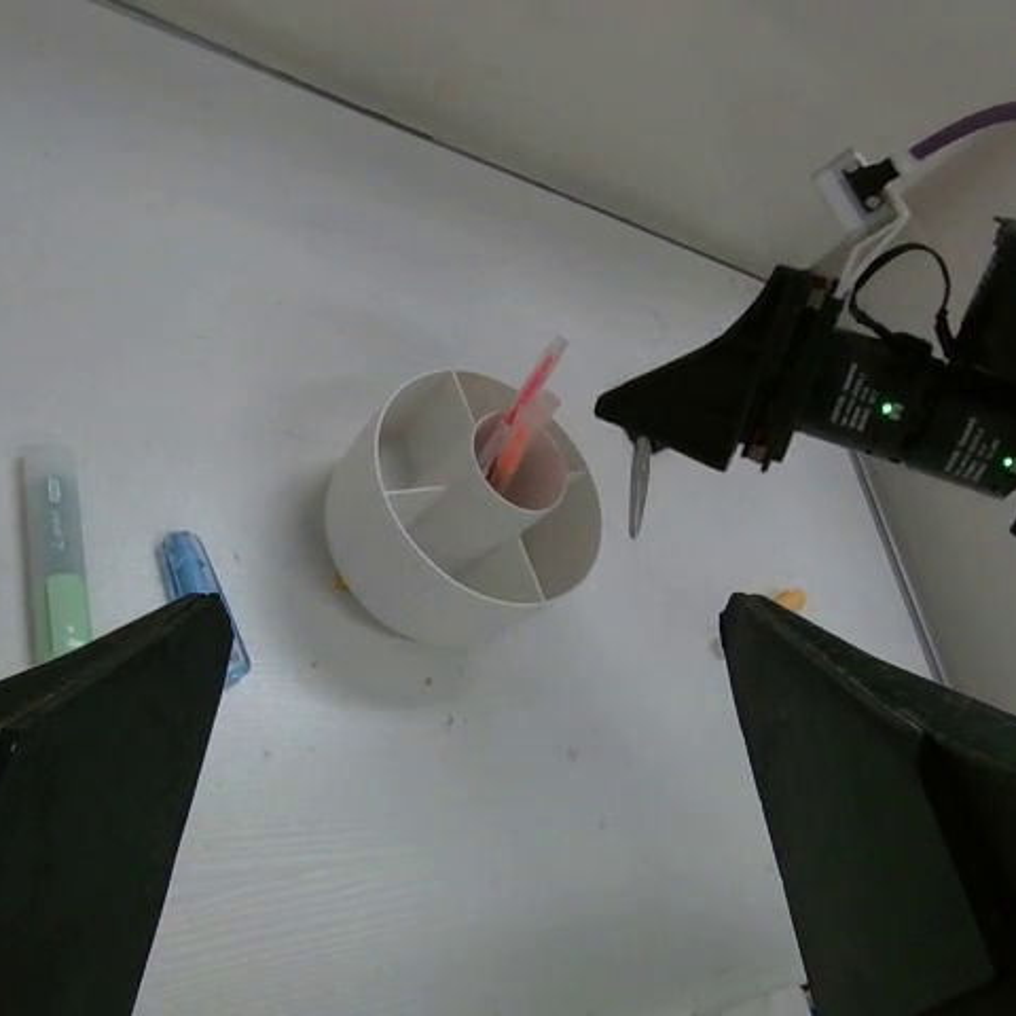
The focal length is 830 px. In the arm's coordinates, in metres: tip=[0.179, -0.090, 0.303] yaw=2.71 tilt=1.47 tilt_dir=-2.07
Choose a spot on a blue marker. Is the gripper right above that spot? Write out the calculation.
Blue marker: pixel (189, 572)
Spot straight below the gripper: (137, 860)
Gap right in the picture ~ -0.006 m (as if seen from straight overhead; perspective puts the point's pixel right of the landing spot)
Gap up in the picture ~ 0.136 m
Picture right, in the arm's axes = (cos(yaw), sin(yaw)) = (cos(2.71), sin(2.71)) = (-0.908, 0.418)
Picture up, in the arm's axes = (-sin(yaw), cos(yaw)) = (-0.418, -0.908)
Move = gap right * picture right + gap up * picture up = -0.006 * (-0.908, 0.418) + 0.136 * (-0.418, -0.908) = (-0.051, -0.126) m
Goal = tip + move = (0.179, -0.090) + (-0.051, -0.126) = (0.128, -0.216) m
Distance to move = sqrt((-0.051)**2 + (-0.126)**2) = 0.136 m
Lined up (within 0.02 m)? 0.136 >= 0.02, so no
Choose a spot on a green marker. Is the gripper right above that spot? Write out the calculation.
Green marker: pixel (58, 572)
Spot straight below the gripper: (137, 860)
Gap right in the picture ~ -0.065 m
Gap up in the picture ~ 0.119 m
Picture right, in the arm's axes = (cos(yaw), sin(yaw)) = (cos(2.71), sin(2.71)) = (-0.908, 0.418)
Picture up, in the arm's axes = (-sin(yaw), cos(yaw)) = (-0.418, -0.908)
Move = gap right * picture right + gap up * picture up = -0.065 * (-0.908, 0.418) + 0.119 * (-0.418, -0.908) = (0.009, -0.135) m
Goal = tip + move = (0.179, -0.090) + (0.009, -0.135) = (0.188, -0.225) m
Distance to move = sqrt(0.009**2 + (-0.135)**2) = 0.135 m
Lined up (within 0.02 m)? 0.135 >= 0.02, so no
